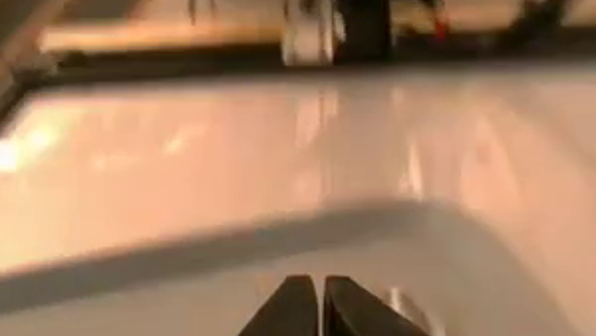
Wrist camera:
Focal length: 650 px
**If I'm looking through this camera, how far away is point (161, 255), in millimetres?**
421 mm

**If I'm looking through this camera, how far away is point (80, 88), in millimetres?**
702 mm

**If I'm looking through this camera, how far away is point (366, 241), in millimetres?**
441 mm

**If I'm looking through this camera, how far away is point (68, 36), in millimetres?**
796 mm

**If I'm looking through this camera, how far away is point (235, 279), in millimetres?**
426 mm

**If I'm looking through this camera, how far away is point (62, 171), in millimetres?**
560 mm

